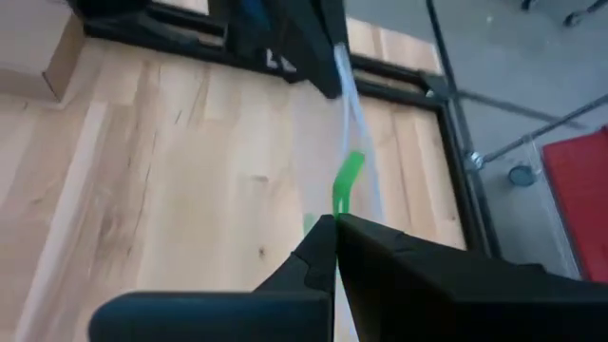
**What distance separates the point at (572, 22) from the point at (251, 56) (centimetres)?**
380.0 cm

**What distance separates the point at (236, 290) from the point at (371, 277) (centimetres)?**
31.3 cm

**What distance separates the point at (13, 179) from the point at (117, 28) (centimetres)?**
21.9 cm

